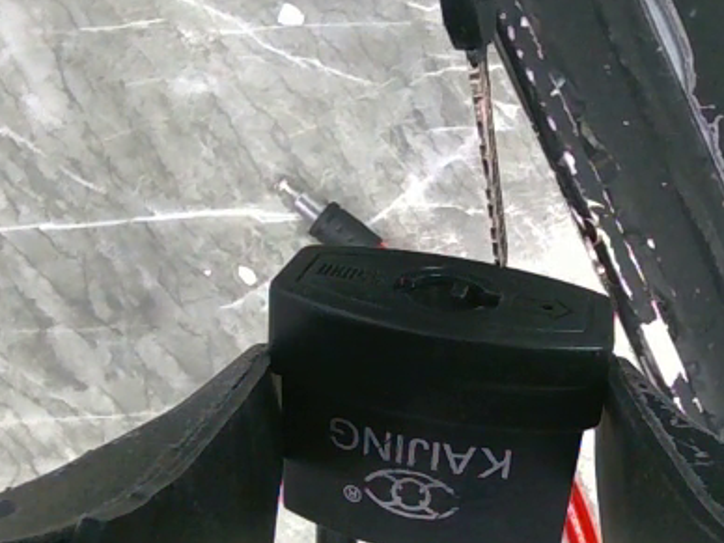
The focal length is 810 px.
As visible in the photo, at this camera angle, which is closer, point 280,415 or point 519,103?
point 280,415

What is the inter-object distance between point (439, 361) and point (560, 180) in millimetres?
235

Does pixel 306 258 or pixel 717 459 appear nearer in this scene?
pixel 717 459

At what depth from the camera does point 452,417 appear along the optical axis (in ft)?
0.422

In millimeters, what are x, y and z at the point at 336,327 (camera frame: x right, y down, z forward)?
(-3, 9, 129)

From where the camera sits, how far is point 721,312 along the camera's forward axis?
0.342 metres

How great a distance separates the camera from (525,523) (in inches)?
5.36

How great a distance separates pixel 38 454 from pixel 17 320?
5.3 cm

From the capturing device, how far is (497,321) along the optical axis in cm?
12.7

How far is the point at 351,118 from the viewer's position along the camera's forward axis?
33.7 cm

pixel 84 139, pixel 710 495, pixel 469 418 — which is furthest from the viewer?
pixel 84 139

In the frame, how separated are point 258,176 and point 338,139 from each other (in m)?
0.036

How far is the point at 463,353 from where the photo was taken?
12.3cm

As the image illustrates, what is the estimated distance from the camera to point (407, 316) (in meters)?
0.128

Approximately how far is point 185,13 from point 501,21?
128mm

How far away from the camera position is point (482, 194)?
0.339 metres

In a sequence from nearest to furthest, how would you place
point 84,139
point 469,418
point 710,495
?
point 710,495, point 469,418, point 84,139

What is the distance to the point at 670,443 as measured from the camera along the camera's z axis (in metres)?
0.095

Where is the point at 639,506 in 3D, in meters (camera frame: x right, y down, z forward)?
(0.036, 0.030, 0.100)

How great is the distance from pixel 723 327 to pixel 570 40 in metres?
0.144

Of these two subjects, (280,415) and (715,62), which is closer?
(280,415)

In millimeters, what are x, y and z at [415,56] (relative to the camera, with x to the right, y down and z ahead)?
(23, -89, 337)

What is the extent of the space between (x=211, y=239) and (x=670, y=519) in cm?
27.2
